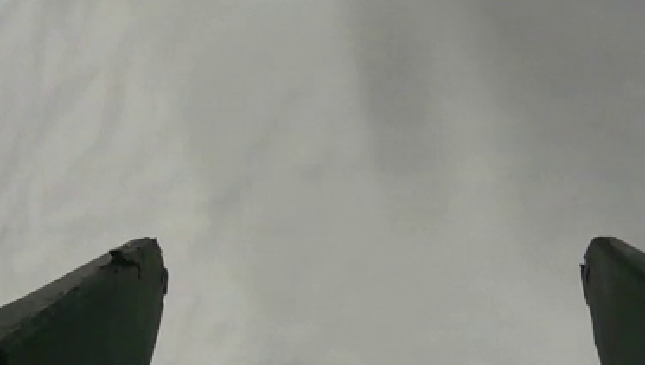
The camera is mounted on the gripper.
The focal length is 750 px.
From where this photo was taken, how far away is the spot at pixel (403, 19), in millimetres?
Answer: about 223mm
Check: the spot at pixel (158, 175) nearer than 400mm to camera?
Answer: yes
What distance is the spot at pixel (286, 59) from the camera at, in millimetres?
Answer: about 251mm
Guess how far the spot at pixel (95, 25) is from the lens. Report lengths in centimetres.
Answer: about 29.9cm
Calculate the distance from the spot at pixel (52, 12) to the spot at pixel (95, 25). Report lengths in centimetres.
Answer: about 2.6cm
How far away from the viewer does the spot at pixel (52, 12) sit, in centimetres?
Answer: about 31.2cm
